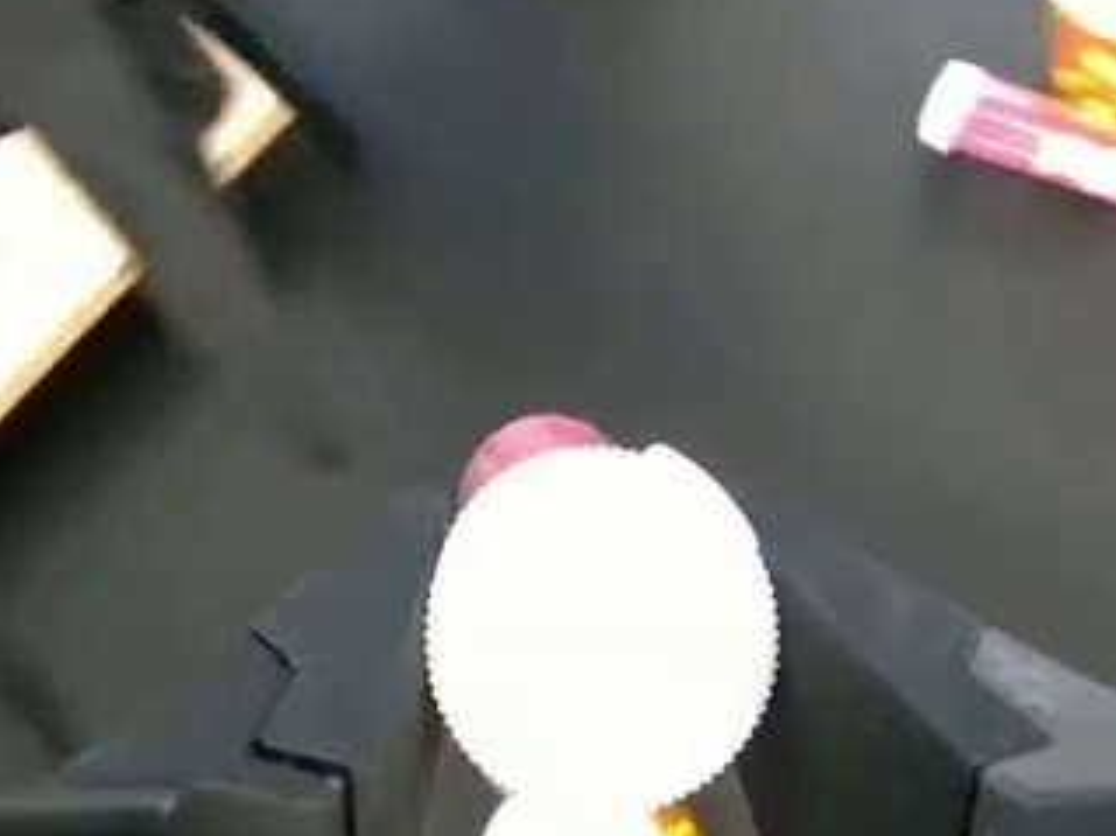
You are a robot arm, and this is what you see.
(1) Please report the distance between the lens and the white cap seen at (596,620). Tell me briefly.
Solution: About 0.079 m from the camera.
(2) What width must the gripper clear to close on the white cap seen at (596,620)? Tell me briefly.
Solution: Something like 0.024 m.
